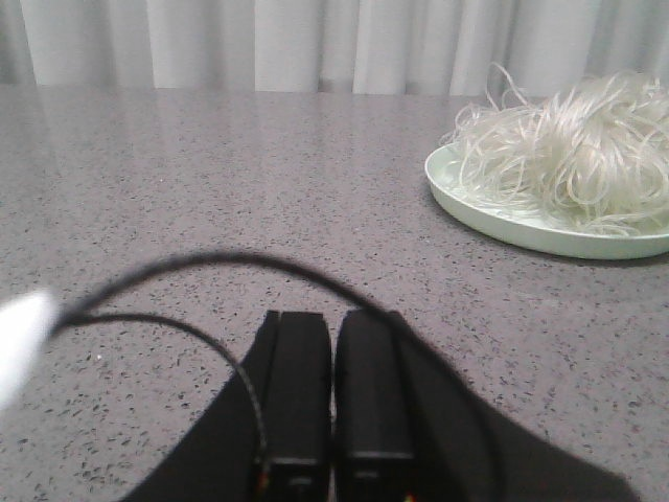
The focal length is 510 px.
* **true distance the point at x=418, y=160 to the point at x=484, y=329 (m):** 0.239
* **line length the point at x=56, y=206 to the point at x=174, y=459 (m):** 0.331
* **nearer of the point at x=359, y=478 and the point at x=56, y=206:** point at x=359, y=478
